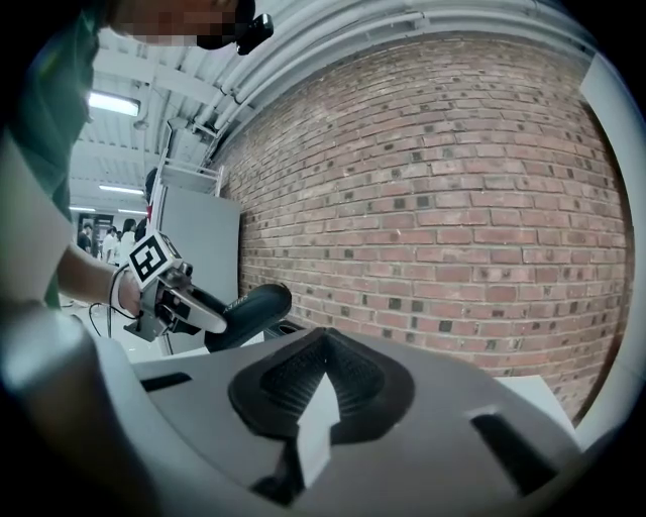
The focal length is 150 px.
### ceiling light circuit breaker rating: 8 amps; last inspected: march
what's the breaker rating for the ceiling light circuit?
8 amps

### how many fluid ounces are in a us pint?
16 fluid ounces

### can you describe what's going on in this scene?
someone on the left is holding a gripper-like device with a black and white square marker on it, near a dark rounded object. the view is a wide fisheye one taken from another gripper, indoors, with lit ceiling lights and pipes overhead. a few other people can be seen far in the background.

### Quick one: depth of the spot seen at (246, 308)? Answer in cm. Leave out the unit.
21.1

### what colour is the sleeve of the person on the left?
it's green.

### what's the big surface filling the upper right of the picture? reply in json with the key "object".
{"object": "brick wall"}

